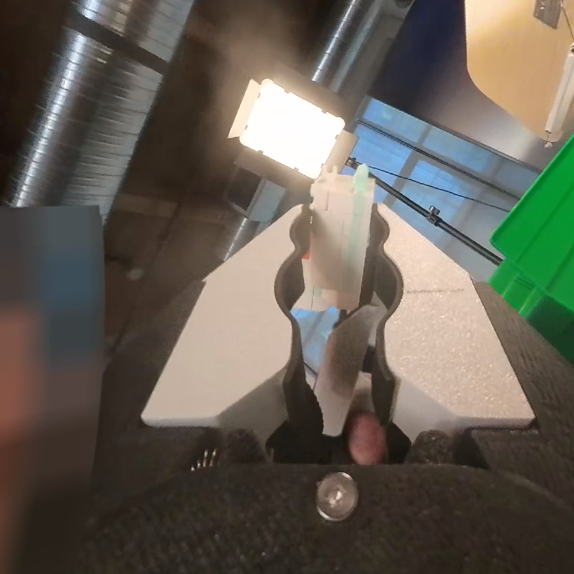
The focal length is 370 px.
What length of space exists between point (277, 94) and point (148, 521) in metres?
1.144

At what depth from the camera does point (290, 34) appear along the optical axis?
2.688 meters

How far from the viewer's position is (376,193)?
3.102 m

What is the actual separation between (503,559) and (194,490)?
0.041m

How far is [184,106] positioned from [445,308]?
279.0cm

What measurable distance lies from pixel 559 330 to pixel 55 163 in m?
2.095

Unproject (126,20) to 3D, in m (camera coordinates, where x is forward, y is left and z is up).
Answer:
(1.592, 0.693, 1.170)

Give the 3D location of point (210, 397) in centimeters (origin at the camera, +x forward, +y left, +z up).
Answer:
(7.3, 1.3, -1.9)

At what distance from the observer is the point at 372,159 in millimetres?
3150

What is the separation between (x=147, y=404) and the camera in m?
0.074

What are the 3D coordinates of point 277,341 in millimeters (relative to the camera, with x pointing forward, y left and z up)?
(81, 1, -11)

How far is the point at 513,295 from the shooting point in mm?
439

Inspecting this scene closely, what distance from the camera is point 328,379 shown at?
15.3 centimetres

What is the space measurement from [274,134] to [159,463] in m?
1.142

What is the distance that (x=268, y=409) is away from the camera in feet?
0.246

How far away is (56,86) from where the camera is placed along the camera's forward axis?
1.671 metres

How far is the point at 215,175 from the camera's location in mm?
2983
